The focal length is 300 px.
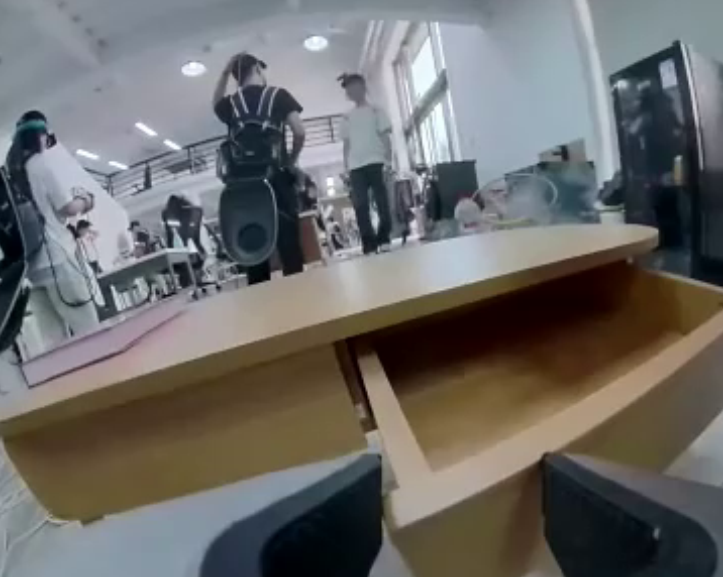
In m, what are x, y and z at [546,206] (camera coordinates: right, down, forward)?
(1.220, -0.589, 1.780)

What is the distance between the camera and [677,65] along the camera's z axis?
0.542 meters

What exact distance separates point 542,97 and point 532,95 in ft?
0.509

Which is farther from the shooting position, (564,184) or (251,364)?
(564,184)

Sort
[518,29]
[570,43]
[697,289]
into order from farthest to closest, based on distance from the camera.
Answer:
[518,29]
[570,43]
[697,289]

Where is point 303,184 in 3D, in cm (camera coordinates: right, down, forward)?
(-89.9, -154.0, 463.6)

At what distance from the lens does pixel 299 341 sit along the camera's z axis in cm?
21.2

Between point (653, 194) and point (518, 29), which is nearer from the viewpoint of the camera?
point (653, 194)

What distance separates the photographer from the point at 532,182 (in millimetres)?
1854

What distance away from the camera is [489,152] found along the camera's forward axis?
3260 millimetres

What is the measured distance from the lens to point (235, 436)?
241 mm

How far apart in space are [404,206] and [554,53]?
5383 millimetres

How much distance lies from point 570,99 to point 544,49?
0.599m

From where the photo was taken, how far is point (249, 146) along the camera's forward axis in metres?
1.671

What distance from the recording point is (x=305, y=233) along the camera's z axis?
2.480 metres

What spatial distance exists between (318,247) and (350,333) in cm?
236.1

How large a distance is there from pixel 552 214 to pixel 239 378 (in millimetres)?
2127

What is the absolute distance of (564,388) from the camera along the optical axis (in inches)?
8.62

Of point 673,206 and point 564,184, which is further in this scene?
point 564,184

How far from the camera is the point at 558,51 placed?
5.954ft

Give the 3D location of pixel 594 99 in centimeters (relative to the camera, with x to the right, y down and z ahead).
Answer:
(164.0, -151.3, 165.4)

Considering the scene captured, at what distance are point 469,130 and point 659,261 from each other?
342.1 centimetres

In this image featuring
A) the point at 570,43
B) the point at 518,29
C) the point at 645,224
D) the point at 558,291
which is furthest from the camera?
the point at 518,29
